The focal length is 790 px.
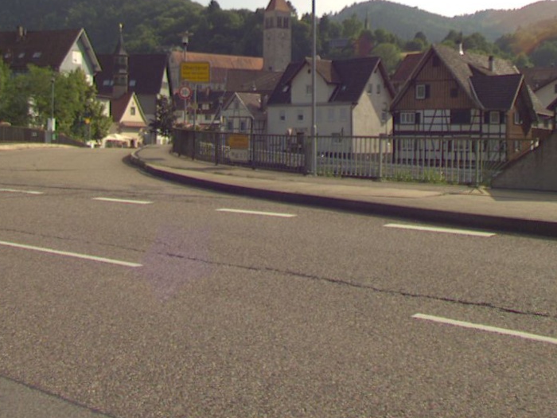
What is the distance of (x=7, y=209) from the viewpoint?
43.2 ft

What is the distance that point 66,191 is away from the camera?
16.0 meters

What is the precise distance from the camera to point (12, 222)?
11.2m

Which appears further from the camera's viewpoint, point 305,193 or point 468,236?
point 305,193

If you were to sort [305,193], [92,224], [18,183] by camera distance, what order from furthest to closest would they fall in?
[18,183]
[305,193]
[92,224]

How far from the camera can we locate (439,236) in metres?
9.73

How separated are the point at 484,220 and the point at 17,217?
667 centimetres

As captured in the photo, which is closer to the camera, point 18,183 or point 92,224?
point 92,224

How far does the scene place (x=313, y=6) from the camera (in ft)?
60.2

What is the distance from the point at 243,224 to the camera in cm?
1100

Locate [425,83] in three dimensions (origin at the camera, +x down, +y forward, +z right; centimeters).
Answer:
(-1194, 7718, 1436)

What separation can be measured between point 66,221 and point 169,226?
1.60 meters

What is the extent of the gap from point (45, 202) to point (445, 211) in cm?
707

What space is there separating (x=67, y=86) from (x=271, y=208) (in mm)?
65743

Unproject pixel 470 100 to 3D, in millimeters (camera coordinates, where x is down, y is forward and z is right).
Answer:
(-9789, 73590, 17805)

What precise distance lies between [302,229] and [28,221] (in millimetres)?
4070

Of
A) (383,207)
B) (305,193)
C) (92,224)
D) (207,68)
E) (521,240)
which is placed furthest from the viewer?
(207,68)

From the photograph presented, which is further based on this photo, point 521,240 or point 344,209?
point 344,209

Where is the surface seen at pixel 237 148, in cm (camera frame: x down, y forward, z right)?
(-153, 2066, -107)

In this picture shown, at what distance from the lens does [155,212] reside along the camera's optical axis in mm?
12252

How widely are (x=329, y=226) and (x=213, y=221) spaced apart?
1.65 metres

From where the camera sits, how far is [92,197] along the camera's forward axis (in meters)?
15.1

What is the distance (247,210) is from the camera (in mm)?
12630
